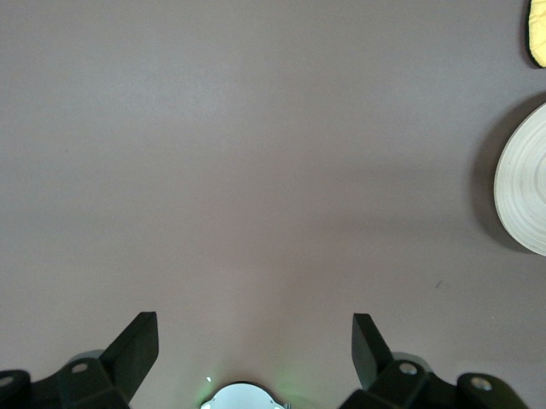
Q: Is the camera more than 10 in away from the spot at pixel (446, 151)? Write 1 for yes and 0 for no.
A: 1
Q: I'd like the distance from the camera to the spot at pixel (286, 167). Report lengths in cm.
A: Approx. 60.0 cm
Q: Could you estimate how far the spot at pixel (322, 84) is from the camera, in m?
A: Approx. 0.565 m
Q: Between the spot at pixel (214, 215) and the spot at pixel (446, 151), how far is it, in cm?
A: Approx. 43.8 cm
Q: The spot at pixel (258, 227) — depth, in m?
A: Approx. 0.629 m
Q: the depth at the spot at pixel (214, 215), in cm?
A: Approx. 62.5 cm
